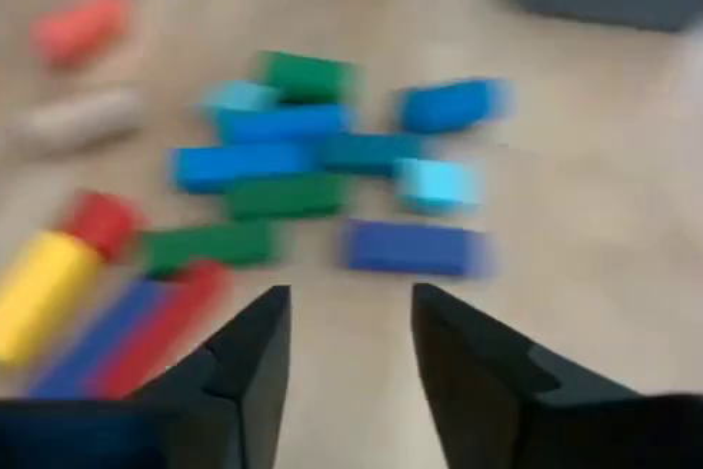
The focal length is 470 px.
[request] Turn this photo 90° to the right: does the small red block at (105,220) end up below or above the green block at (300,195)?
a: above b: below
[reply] a
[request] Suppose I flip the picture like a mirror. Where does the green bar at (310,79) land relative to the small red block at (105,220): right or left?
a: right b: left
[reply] b
